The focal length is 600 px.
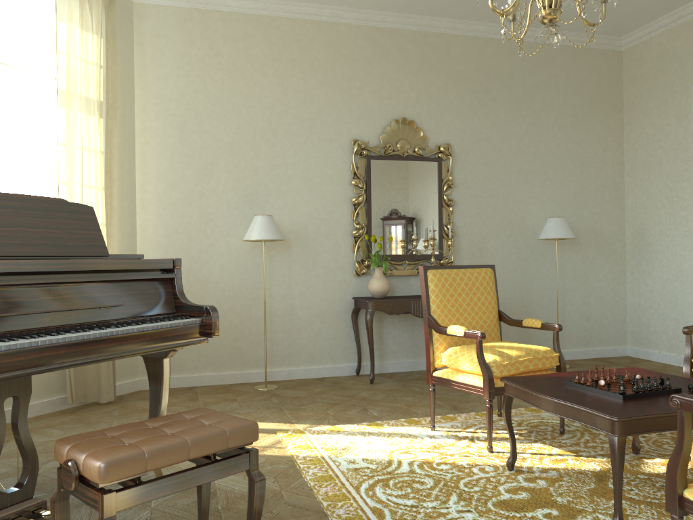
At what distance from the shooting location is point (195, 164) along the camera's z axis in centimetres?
554

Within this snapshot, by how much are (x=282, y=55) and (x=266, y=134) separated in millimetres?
781

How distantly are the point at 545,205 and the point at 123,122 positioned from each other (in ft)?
14.4

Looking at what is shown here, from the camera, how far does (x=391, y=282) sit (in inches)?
239

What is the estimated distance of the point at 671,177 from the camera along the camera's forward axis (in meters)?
6.25

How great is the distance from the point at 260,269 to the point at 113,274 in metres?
2.88

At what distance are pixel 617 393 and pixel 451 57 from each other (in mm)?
4506

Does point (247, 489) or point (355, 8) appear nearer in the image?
point (247, 489)

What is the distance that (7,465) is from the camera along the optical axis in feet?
11.2

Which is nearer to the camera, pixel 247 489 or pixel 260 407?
pixel 247 489

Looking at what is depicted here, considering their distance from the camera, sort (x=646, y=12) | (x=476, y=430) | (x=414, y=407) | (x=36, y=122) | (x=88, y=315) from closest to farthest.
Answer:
(x=88, y=315) → (x=476, y=430) → (x=414, y=407) → (x=36, y=122) → (x=646, y=12)

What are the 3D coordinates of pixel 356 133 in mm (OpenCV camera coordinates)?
(98, -1258, 5981)

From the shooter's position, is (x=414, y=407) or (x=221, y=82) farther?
(x=221, y=82)

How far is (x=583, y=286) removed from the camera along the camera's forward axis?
6715mm

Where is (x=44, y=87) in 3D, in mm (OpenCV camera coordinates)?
(-2504, -1433, 4974)

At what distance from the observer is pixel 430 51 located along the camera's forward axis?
20.4 feet

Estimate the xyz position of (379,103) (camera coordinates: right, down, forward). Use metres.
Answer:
(0.33, -1.57, 6.05)

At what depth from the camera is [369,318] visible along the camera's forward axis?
5.44 m

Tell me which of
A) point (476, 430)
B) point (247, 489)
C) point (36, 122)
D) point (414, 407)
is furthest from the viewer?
point (36, 122)

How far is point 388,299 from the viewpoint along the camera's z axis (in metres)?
5.50

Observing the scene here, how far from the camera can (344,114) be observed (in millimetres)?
5948

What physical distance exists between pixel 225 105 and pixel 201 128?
12.2 inches

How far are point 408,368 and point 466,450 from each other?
8.48ft
